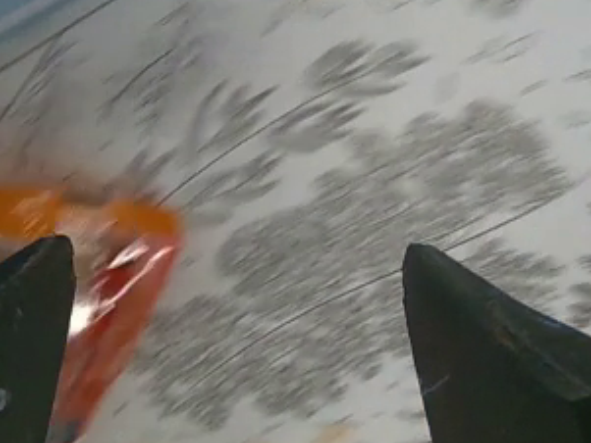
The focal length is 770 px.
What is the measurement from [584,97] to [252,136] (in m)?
0.096

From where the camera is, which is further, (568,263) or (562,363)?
(568,263)

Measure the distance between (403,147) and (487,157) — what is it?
0.026 metres

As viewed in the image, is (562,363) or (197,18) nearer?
(562,363)

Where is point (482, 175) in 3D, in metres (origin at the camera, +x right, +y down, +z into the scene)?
(0.056, -0.014, 0.234)

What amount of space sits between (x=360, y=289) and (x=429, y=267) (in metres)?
0.118

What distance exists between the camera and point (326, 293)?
9.85 inches

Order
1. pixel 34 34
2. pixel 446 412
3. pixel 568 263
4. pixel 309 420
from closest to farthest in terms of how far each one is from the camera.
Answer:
1. pixel 446 412
2. pixel 34 34
3. pixel 568 263
4. pixel 309 420

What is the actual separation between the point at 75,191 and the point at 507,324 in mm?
146

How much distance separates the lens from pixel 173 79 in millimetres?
202

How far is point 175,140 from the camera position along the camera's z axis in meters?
0.212

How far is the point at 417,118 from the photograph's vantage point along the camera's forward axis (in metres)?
0.220

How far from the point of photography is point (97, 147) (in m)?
0.210

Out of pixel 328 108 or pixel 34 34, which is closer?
pixel 34 34

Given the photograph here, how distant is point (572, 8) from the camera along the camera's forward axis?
208 millimetres

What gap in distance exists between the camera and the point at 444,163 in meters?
0.230

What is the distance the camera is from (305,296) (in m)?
0.250

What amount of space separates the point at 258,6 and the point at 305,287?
9.3cm

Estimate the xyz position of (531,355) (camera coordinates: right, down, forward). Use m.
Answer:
(0.027, 0.015, 0.092)

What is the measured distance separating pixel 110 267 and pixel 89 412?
2.55 inches

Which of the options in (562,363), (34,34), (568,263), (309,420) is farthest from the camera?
(309,420)

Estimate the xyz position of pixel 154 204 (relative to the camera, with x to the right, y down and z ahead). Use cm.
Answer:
(-4.1, -0.5, 22.3)

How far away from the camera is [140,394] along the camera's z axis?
263 mm
